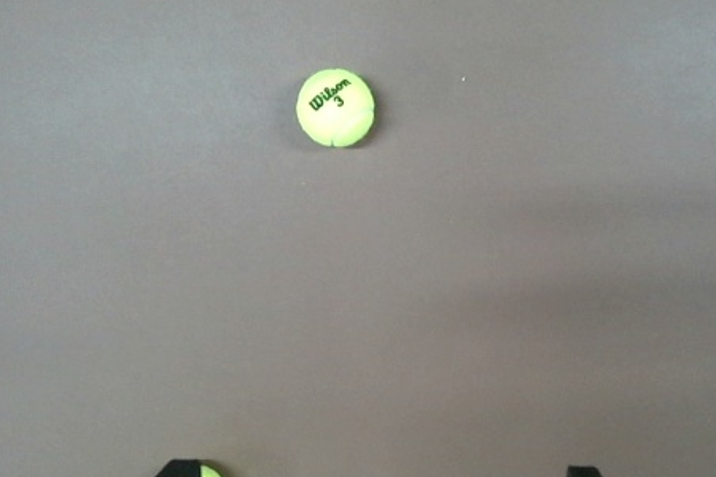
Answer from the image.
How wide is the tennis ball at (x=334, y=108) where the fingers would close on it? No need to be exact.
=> 7 centimetres
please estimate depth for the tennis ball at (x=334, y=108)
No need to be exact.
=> 53 centimetres
